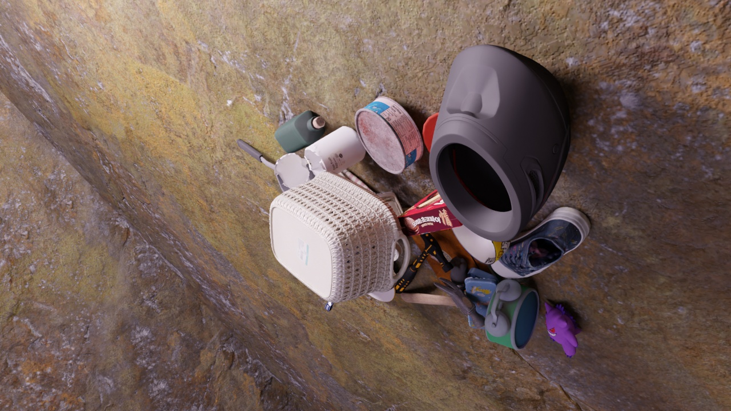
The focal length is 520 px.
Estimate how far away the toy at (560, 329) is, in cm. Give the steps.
Edges: (544, 306), (577, 343)
Physical size ≈ 9.4 cm
Size in pixels = sqrt((577 - 544)^2 + (343 - 306)^2) = 50 px
Distance from the camera = focal length * physical size / size in pixels = 520 * 9.4 / 50 = 97.8 cm
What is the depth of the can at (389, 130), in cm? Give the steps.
Edges: (367, 104), (410, 165)
Physical size ≈ 12.9 cm
Size in pixels = sqrt((410 - 367)^2 + (165 - 104)^2) = 75 px
Distance from the camera = focal length * physical size / size in pixels = 520 * 12.9 / 75 = 89.4 cm
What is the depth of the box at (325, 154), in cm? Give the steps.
Edges: (278, 181), (360, 140)
Physical size ≈ 17.8 cm
Size in pixels = sqrt((360 - 278)^2 + (181 - 140)^2) = 92 px
Distance from the camera = focal length * physical size / size in pixels = 520 * 17.8 / 92 = 100.6 cm
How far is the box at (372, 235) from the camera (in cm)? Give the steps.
Edges: (359, 185), (360, 282)
Physical size ≈ 18.7 cm
Size in pixels = sqrt((360 - 359)^2 + (282 - 185)^2) = 97 px
Distance from the camera = focal length * physical size / size in pixels = 520 * 18.7 / 97 = 100.2 cm
